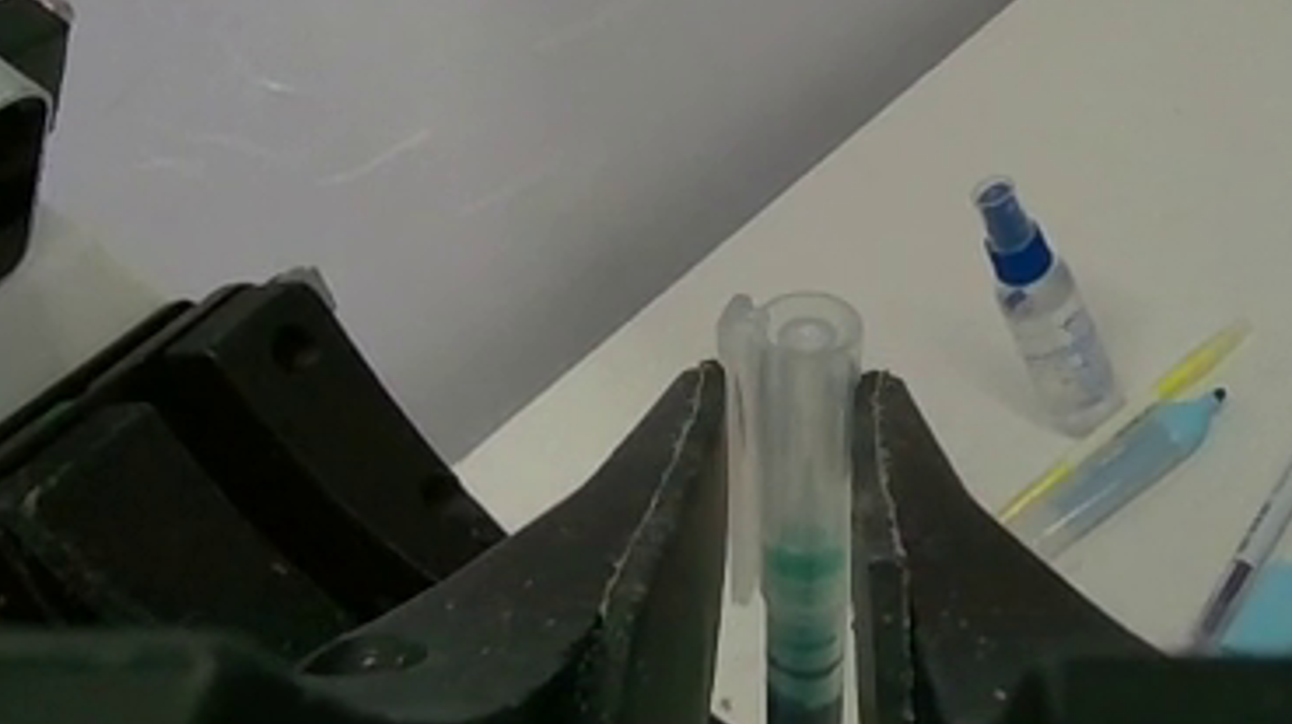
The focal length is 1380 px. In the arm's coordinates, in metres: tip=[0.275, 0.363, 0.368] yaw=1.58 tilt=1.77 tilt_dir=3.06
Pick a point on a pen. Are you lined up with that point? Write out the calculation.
Pen: at (1276, 515)
Where the gripper would land if it went straight down: below the picture
Gap right in the picture ≈ 0.041 m
Gap up in the picture ≈ 0.237 m
Picture right, in the arm's axes = (cos(yaw), sin(yaw)) = (cos(1.58), sin(1.58)) = (-0.009, 1.000)
Picture up, in the arm's axes = (-sin(yaw), cos(yaw)) = (-1.000, -0.009)
Move = gap right × picture right + gap up × picture up = 0.041 × (-0.009, 1.000) + 0.237 × (-1.000, -0.009) = (-0.237, 0.039) m
Target = tip + move = (0.275, 0.363) + (-0.237, 0.039) = (0.038, 0.402) m
Distance to move = √((-0.237)² + 0.039²) = 0.240 m
Lined up (within 0.02 m)? 0.240 ≥ 0.02, so no
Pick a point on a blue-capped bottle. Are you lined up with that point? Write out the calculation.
Blue-capped bottle: at (1055, 341)
Where the gripper would land if it went straight down: below the picture
Gap right in the picture ≈ -0.019 m
Gap up in the picture ≈ 0.301 m
Picture right, in the arm's axes = (cos(yaw), sin(yaw)) = (cos(1.58), sin(1.58)) = (-0.009, 1.000)
Picture up, in the arm's axes = (-sin(yaw), cos(yaw)) = (-1.000, -0.009)
Move = gap right × picture right + gap up × picture up = -0.019 × (-0.009, 1.000) + 0.301 × (-1.000, -0.009) = (-0.301, -0.022) m
Target = tip + move = (0.275, 0.363) + (-0.301, -0.022) = (-0.026, 0.341) m
Distance to move = √((-0.301)² + (-0.022)²) = 0.302 m
Lined up (within 0.02 m)? 0.302 ≥ 0.02, so no
